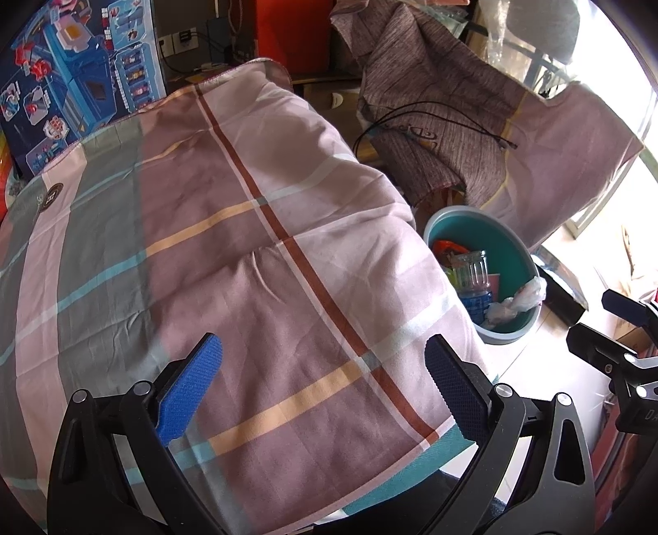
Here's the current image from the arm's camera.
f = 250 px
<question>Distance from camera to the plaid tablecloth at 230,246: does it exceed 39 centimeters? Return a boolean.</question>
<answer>false</answer>
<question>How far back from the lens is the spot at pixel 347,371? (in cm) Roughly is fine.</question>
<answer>approximately 18 centimeters</answer>
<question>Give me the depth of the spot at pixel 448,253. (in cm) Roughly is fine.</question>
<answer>approximately 42 centimeters</answer>
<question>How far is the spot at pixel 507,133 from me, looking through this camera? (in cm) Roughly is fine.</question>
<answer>approximately 43 centimeters</answer>
